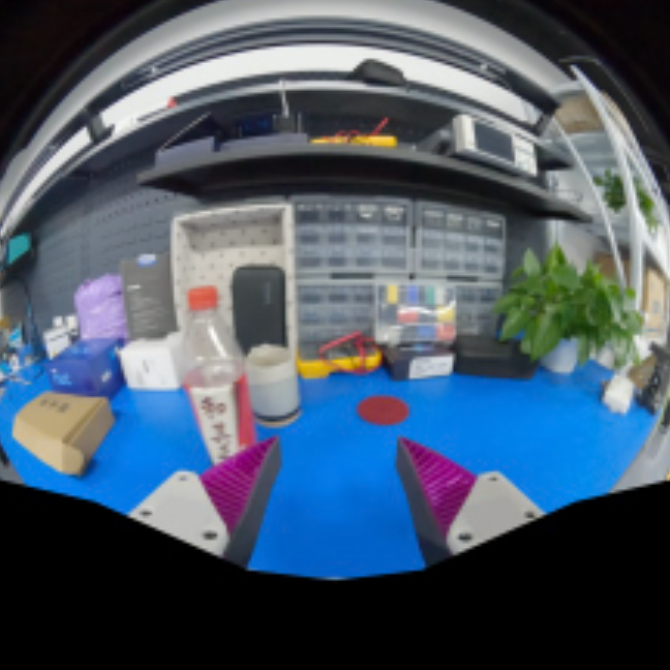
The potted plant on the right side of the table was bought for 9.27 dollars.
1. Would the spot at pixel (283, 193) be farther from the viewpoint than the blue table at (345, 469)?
yes
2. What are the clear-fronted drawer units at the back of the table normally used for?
They are normally used for storing and sorting small parts.
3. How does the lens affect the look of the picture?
The wide fisheye view makes straight edges such as the shelf look curved, with dark areas around the border.
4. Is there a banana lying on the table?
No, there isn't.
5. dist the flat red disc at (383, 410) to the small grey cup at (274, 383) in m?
Straight line: 0.186 m.
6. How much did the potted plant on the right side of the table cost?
It cost 9.27 dollars.
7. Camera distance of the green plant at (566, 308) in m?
The green plant at (566, 308) sits about 0.395 m away.
